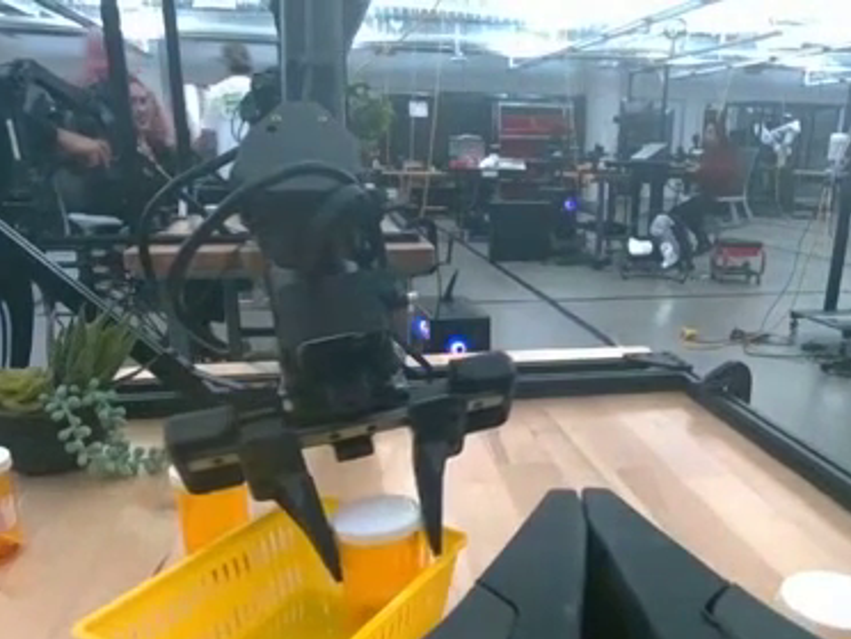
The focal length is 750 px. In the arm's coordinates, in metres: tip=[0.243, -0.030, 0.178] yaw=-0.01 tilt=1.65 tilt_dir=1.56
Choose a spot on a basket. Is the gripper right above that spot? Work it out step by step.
Basket: pixel (266, 608)
Where the gripper would land: below the image
Error right in the image ≈ -0.134 m
Error up in the image ≈ 0.248 m
Image right, in the arm's axes = (cos(yaw), sin(yaw)) = (cos(-0.01), sin(-0.01)) = (1.000, -0.010)
Image up, in the arm's axes = (-sin(yaw), cos(yaw)) = (0.010, 1.000)
Move = error right × image right + error up × image up = -0.134 × (1.000, -0.010) + 0.248 × (0.010, 1.000) = (-0.132, 0.249) m
New position = tip + move = (0.243, -0.030) + (-0.132, 0.249) = (0.111, 0.219) m
Distance to move = √((-0.132)² + 0.249²) = 0.282 m
Lined up (within 0.02 m)? 0.282 ≥ 0.02, so no
